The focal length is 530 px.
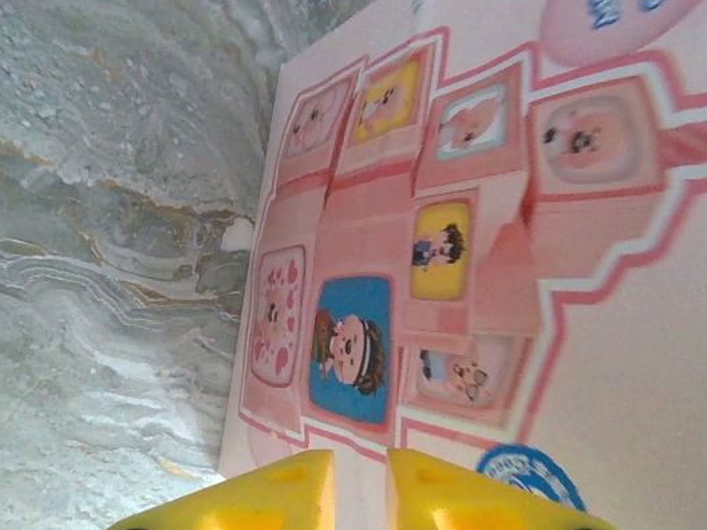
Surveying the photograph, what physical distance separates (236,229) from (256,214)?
1.3cm

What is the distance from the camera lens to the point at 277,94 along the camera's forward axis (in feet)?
0.891

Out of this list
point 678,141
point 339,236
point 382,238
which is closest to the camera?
point 678,141

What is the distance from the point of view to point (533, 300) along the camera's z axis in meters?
0.119

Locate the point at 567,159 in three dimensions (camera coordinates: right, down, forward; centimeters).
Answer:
(4.9, -2.4, 12.0)

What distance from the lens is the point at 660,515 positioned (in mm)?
91

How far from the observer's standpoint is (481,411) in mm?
126

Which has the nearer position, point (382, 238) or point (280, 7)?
point (382, 238)

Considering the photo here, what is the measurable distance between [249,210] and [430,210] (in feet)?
0.434

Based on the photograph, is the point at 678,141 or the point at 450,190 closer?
the point at 678,141

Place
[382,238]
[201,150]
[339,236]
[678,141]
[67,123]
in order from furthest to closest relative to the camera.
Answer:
[201,150], [67,123], [339,236], [382,238], [678,141]

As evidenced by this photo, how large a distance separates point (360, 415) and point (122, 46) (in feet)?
0.614

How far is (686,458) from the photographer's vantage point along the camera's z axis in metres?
0.090

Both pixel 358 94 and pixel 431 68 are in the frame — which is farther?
pixel 358 94

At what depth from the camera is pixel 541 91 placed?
131 millimetres

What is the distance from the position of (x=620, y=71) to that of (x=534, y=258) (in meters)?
0.045

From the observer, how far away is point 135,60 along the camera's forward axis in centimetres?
23.2

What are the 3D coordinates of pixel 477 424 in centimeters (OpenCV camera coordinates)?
(3.0, 3.9, 12.6)

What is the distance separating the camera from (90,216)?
0.220 metres

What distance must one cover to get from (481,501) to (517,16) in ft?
0.423

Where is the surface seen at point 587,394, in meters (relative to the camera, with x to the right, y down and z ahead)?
(0.047, 0.026, 0.105)

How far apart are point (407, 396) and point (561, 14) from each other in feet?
0.354

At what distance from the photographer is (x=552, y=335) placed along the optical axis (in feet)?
0.373
